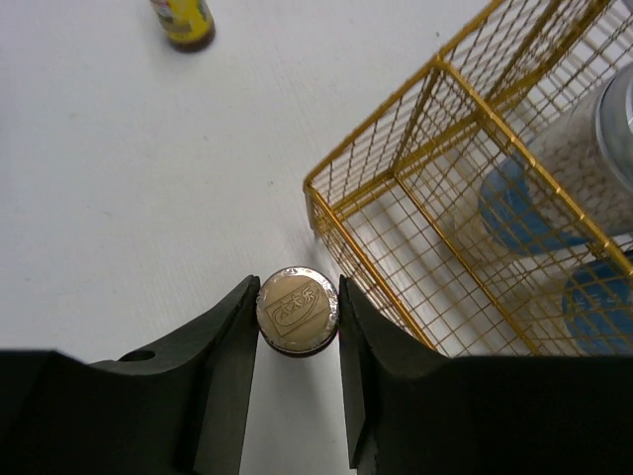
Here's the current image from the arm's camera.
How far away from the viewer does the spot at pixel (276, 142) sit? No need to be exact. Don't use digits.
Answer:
Three hundred twenty-four millimetres.
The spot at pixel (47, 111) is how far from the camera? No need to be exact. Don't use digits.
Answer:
Three hundred thirty-eight millimetres.
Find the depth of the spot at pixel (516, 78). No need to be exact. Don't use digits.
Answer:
Two hundred eighty-four millimetres.
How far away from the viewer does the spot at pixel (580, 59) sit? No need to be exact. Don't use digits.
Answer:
Three hundred thirty millimetres.
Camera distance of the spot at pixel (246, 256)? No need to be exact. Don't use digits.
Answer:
Three hundred three millimetres.
